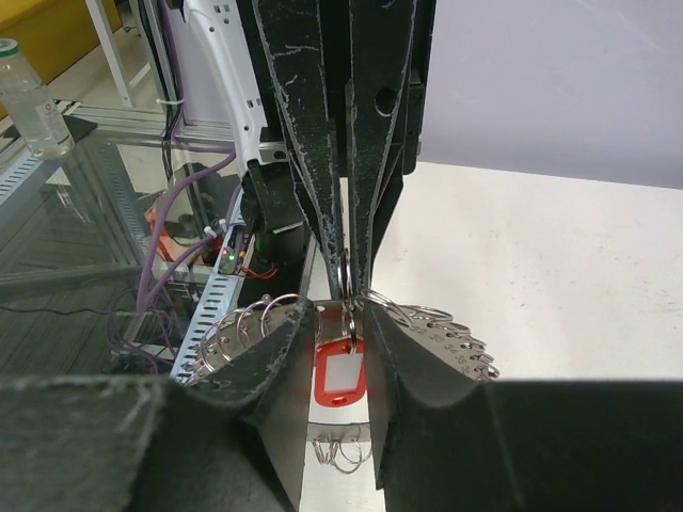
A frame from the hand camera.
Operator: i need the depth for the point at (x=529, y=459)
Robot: 3.1 centimeters or so.
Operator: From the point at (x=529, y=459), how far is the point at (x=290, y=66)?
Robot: 13.8 centimeters
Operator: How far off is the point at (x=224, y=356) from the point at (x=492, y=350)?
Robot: approx 38.6 centimeters
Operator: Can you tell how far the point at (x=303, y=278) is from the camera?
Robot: Its depth is about 52.8 centimeters.
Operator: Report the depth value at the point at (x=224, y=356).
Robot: 16.6 centimeters or so.
